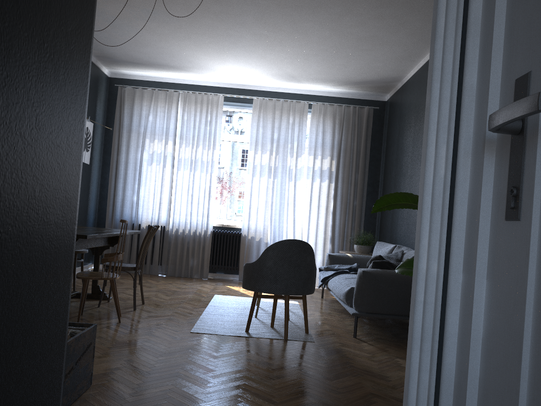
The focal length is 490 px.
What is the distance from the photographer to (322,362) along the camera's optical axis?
11.0 ft

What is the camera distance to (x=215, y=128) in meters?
7.40

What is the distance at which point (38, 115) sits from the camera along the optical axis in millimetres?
1601

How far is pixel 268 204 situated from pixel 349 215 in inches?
48.5

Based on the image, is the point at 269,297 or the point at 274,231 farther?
the point at 274,231

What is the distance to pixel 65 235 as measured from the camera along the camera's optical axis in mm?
1890

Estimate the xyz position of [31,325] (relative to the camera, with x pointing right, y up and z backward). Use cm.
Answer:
(-81, -41, -166)

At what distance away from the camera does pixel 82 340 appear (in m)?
2.38

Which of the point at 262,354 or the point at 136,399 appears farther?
the point at 262,354

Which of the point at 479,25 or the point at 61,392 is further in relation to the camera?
the point at 61,392

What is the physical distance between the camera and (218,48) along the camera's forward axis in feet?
20.0

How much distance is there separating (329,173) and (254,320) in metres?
3.40

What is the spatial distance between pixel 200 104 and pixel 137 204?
5.79 feet

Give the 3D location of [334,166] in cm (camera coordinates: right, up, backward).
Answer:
(96, 54, -741)

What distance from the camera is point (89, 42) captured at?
199 centimetres

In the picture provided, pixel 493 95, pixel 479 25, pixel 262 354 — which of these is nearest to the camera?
pixel 493 95

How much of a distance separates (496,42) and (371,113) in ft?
22.6

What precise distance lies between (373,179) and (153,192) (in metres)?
3.37

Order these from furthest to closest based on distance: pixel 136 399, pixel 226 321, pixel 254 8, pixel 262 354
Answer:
pixel 254 8
pixel 226 321
pixel 262 354
pixel 136 399

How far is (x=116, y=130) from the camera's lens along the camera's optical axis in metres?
7.41

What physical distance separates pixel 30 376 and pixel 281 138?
606 cm

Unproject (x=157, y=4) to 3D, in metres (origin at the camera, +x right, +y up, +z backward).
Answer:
(-1.13, 1.98, -4.95)

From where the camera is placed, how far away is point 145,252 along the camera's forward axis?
4852mm
